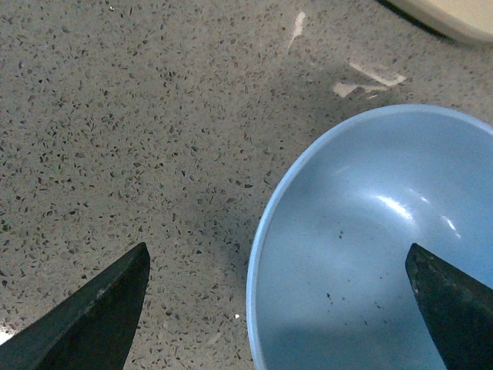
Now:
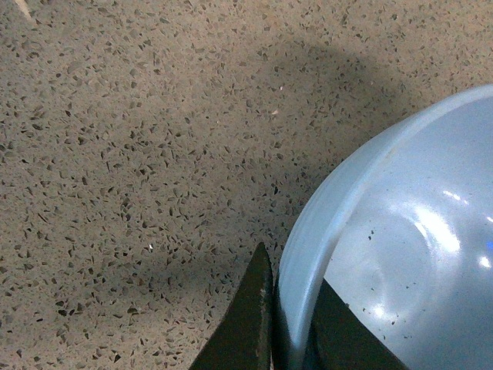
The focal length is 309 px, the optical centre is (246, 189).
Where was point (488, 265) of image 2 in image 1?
out of view
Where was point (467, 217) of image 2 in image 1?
out of view
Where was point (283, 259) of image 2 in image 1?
on the gripper
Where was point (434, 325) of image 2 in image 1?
out of view
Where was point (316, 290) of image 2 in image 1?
on the gripper
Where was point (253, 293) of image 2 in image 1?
on the gripper
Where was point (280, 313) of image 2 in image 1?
on the gripper
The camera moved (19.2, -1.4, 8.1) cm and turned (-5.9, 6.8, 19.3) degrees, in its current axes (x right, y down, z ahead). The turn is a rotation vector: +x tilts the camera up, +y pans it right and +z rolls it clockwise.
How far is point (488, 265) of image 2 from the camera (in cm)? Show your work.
In image 1: out of view, so can't triangulate
Estimated depth ≈ 13.6 cm
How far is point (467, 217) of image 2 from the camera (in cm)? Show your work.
In image 1: out of view, so can't triangulate
Estimated depth ≈ 13.5 cm
